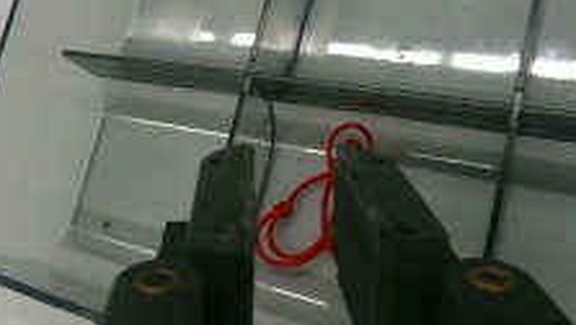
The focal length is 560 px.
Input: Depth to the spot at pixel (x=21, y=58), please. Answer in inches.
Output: 5.5
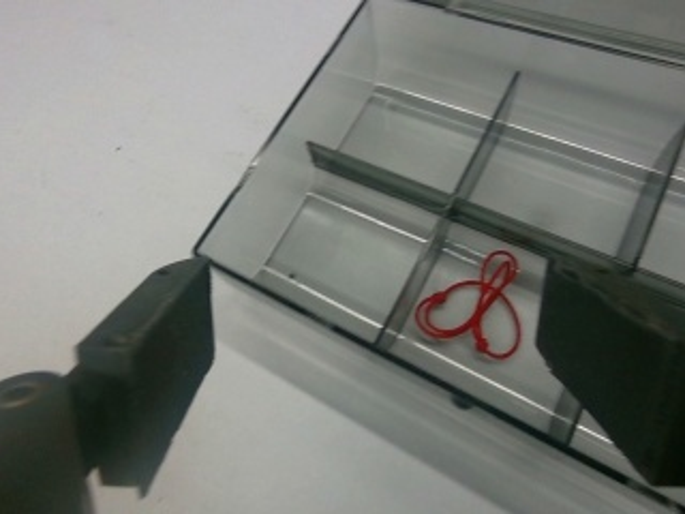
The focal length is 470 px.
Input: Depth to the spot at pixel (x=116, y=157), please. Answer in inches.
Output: 8.8
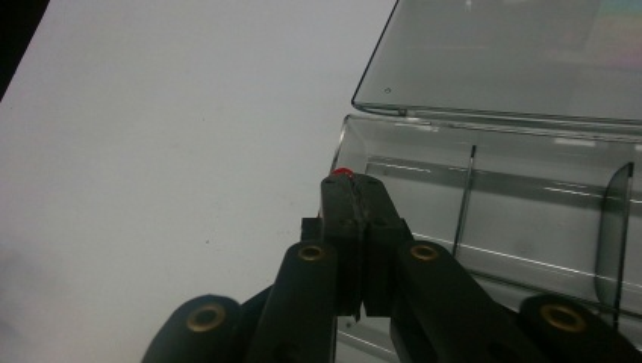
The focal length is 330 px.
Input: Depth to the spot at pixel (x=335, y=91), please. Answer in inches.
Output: 9.0
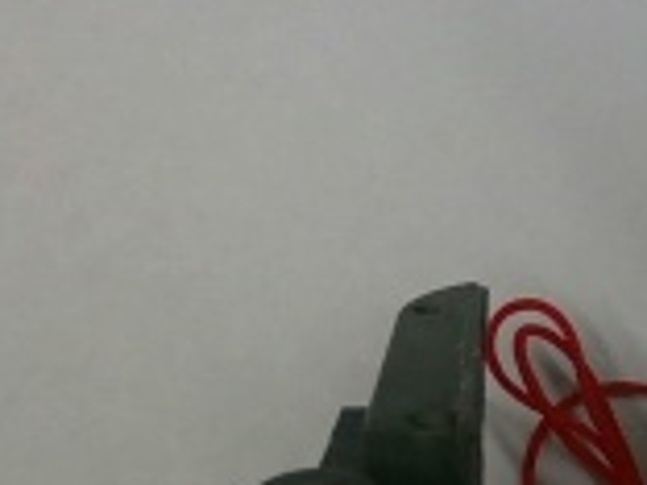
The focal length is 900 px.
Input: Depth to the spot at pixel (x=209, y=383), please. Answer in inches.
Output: 5.1
